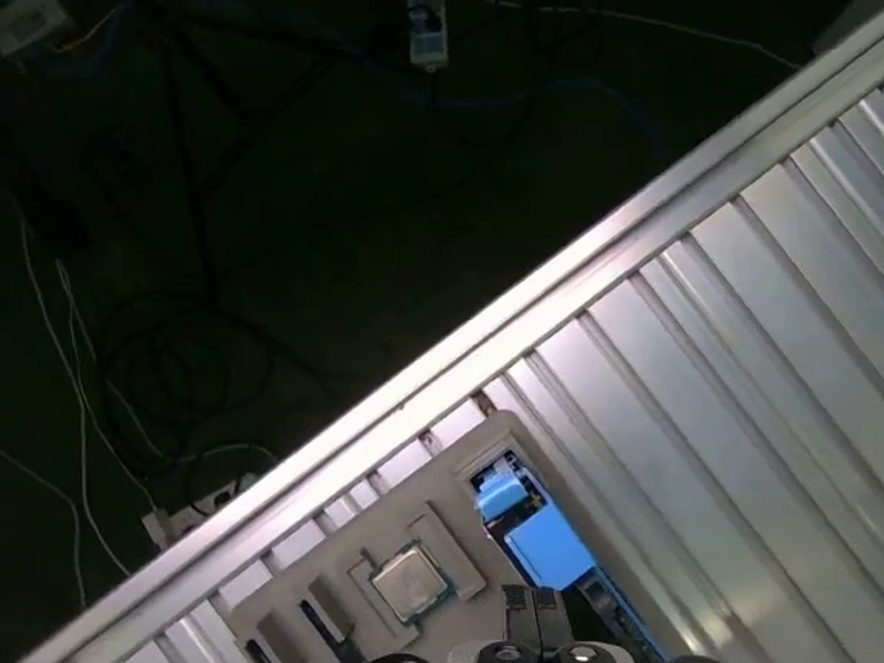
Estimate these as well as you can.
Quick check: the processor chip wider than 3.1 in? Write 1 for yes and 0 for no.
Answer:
0
